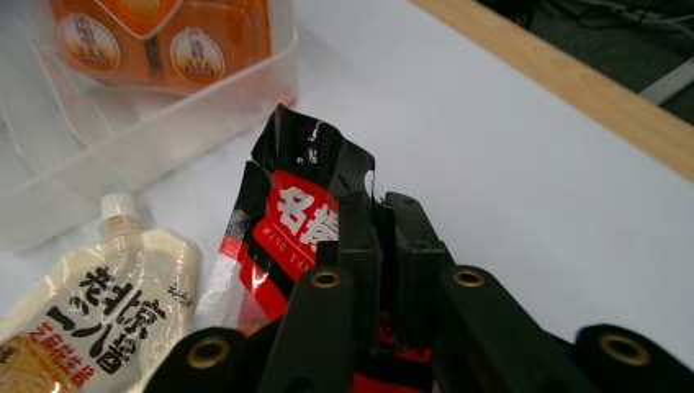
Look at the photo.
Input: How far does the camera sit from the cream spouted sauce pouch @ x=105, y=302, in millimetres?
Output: 186 millimetres
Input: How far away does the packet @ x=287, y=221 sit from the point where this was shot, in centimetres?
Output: 10.7 centimetres
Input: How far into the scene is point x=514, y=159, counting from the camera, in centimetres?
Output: 23.7 centimetres
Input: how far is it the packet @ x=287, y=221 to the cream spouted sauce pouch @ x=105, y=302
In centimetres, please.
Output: 14.3 centimetres
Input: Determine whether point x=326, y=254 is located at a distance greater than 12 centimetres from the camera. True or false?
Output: False
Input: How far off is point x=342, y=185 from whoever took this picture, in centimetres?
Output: 10.5 centimetres
